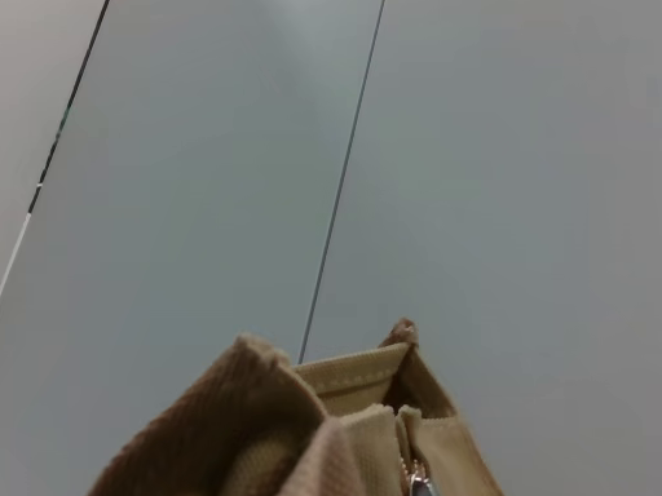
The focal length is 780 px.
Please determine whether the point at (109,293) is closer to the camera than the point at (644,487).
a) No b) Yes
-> a
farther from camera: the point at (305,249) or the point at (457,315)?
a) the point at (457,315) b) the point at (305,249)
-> b
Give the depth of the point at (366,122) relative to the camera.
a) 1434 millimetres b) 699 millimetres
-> b
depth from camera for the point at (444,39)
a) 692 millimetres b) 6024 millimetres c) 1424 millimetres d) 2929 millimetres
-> a
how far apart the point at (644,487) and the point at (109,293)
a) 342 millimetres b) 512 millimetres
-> b
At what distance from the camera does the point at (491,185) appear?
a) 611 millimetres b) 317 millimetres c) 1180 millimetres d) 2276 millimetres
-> a
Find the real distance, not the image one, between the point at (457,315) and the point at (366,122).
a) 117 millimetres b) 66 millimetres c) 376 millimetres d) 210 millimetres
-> d
